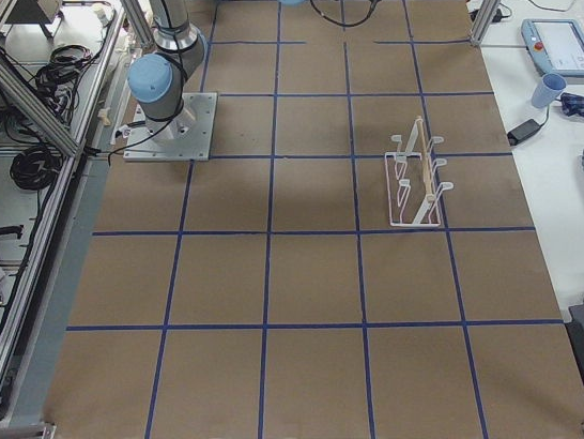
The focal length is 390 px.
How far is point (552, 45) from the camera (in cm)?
146.8
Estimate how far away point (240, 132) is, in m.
1.229
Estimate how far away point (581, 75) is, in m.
1.406
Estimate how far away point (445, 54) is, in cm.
139.3
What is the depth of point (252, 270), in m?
1.014
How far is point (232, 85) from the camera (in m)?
1.322
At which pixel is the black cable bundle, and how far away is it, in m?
(35, 166), 1.988 m
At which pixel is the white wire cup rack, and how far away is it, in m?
(414, 192), 1.117 m
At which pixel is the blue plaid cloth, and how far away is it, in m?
(572, 104), 1.330 m
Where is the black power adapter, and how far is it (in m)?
(515, 135), 1.277 m
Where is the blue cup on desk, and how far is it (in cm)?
(549, 86), 129.9 cm
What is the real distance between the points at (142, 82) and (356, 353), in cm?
85.3
